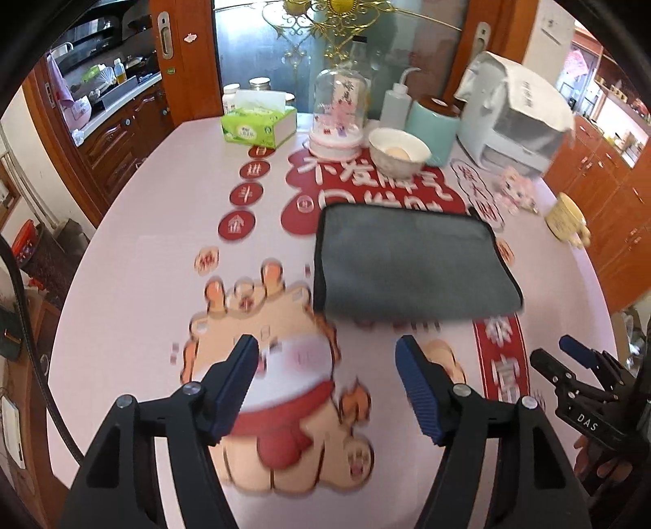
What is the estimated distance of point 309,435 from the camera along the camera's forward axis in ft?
0.708

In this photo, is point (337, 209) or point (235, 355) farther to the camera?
point (337, 209)

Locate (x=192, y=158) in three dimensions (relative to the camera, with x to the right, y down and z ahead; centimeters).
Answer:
(-27.9, -25.0, 43.7)

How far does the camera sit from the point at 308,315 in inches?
11.11

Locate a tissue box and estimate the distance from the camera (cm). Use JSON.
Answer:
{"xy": [258, 126], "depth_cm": 40.9}

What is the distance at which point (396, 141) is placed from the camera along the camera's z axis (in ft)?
1.357

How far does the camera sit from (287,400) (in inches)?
9.18

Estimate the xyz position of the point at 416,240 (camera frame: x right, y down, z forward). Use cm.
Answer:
(13.1, -5.0, 33.7)

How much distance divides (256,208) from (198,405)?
0.336m

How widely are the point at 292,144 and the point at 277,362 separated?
420 millimetres

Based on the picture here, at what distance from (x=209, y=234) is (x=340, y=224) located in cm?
18.9

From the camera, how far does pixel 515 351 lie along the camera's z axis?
0.878 feet

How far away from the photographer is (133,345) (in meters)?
0.242

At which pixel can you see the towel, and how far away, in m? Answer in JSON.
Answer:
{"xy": [411, 265], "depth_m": 0.311}

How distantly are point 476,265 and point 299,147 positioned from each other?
1.286ft

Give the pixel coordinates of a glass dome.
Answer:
[340, 110]

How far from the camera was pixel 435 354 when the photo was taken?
0.266m

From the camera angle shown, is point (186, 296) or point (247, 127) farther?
point (247, 127)

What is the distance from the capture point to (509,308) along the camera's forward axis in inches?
11.03

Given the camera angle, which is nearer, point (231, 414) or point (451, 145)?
point (231, 414)
